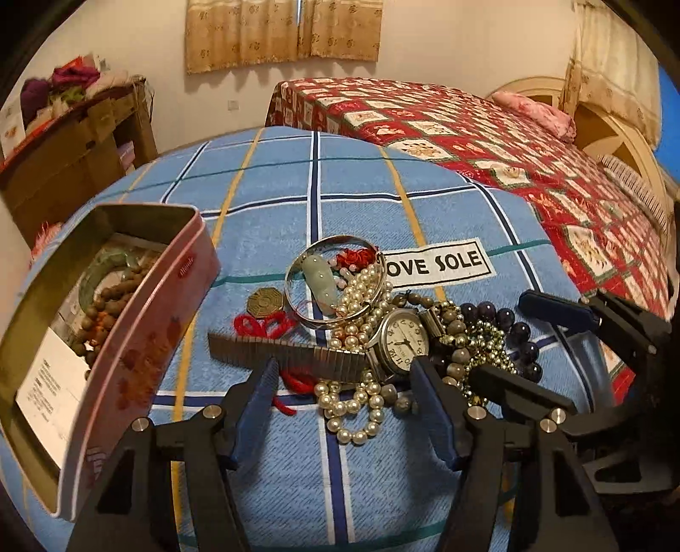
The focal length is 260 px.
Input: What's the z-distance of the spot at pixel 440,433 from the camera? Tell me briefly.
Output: About 7.4cm.
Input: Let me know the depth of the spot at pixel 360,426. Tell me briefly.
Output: It's 11.1cm away.
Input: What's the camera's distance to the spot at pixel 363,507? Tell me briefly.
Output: Roughly 8.5cm from the viewpoint.
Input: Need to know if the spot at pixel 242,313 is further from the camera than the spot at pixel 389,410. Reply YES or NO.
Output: YES
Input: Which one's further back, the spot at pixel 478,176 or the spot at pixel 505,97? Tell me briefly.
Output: The spot at pixel 505,97 lies farther out.
